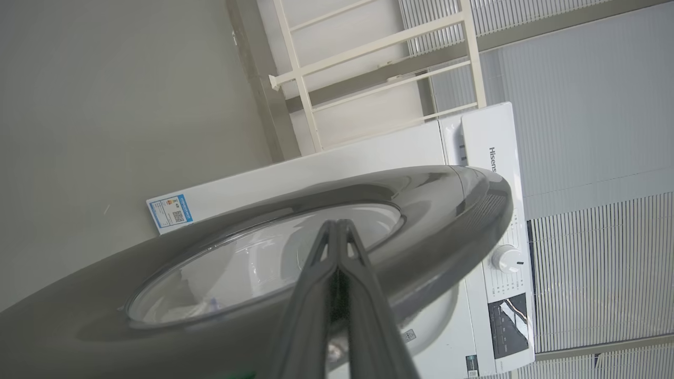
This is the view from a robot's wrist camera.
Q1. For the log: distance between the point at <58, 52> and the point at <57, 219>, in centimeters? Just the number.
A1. 34.7

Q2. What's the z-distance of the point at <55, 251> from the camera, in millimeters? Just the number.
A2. 450

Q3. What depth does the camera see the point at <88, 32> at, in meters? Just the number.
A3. 0.555

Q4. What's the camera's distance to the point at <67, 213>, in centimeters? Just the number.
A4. 48.1

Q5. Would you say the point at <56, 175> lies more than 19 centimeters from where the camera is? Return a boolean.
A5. true

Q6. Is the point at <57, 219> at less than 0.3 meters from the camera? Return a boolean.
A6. false

